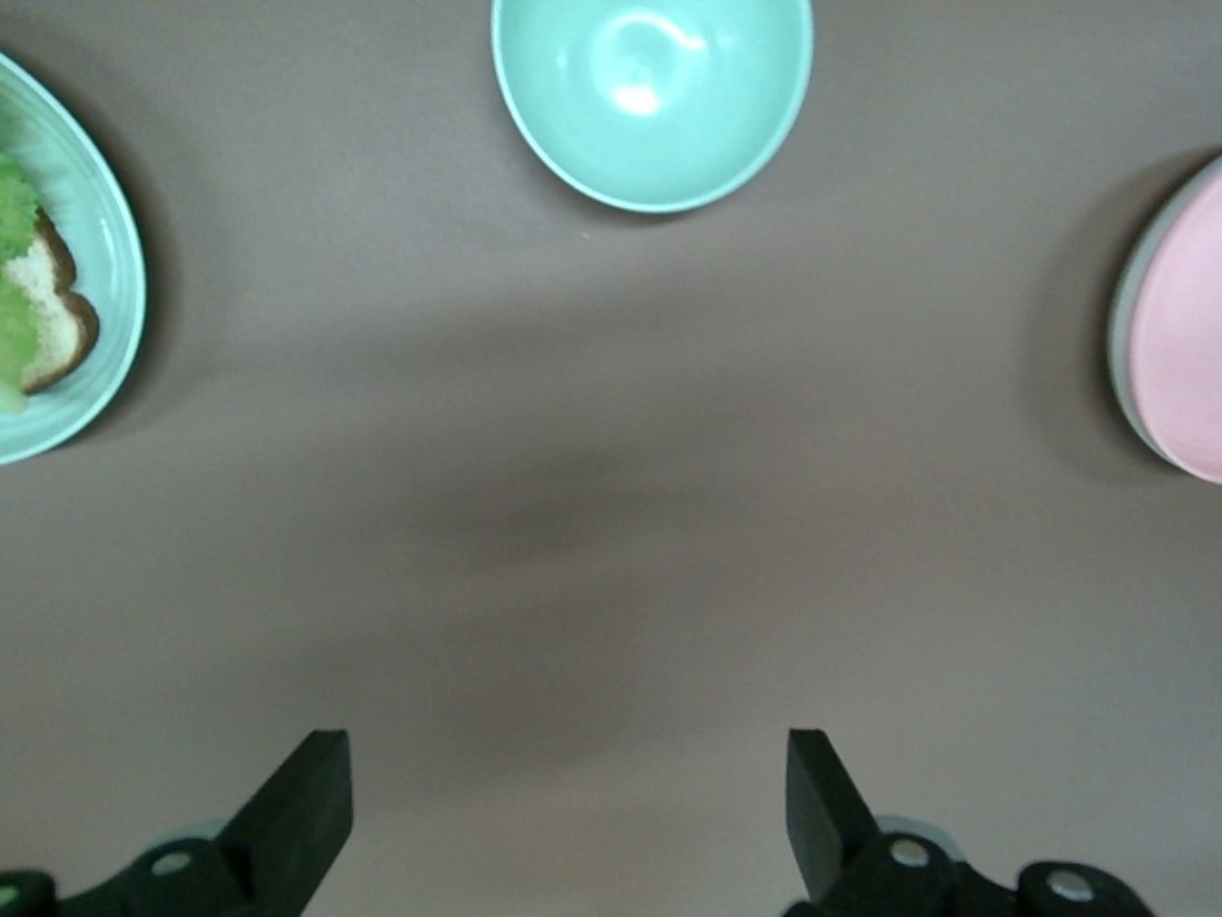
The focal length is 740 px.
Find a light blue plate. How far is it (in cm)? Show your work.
Position in the image: (655, 104)
Edges: (508, 106), (800, 106)
Apparent span = 800 − 508 = 292 px
Actual span ≈ 12.6 cm
Distance = focal length × actual span ÷ apparent span = 740 × 12.6 ÷ 292 = 31.9 cm
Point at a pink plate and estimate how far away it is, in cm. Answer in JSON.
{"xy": [1165, 348], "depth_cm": 42.2}
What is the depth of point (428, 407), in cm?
39.4
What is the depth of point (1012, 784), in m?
0.525
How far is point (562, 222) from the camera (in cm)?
37.4
